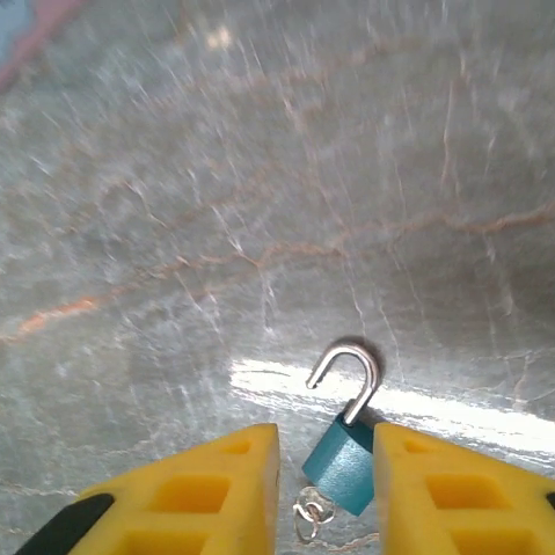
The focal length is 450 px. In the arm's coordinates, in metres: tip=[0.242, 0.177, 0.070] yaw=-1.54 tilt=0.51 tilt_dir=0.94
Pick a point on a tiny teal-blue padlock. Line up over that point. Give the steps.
Tiny teal-blue padlock: at (343, 455)
Spot straight below the gripper: (396, 361)
Gap right in the image ≈ -0.014 m
Gap up in the image ≈ -0.030 m
Image right, in the arm's axes = (cos(yaw), sin(yaw)) = (cos(-1.54), sin(-1.54)) = (0.031, -1.000)
Image up, in the arm's axes = (-sin(yaw), cos(yaw)) = (1.000, 0.031)
Move = gap right × image right + gap up × image up = -0.014 × (0.031, -1.000) + (-0.030) × (1.000, 0.031) = (-0.030, 0.013) m
Goal = tip + move = (0.242, 0.177) + (-0.030, 0.013) = (0.212, 0.190) m
Distance to move = √((-0.030)² + 0.013²) = 0.033 m
Lined up to begin with (within 0.02 m)? 0.033 ≥ 0.02, so no
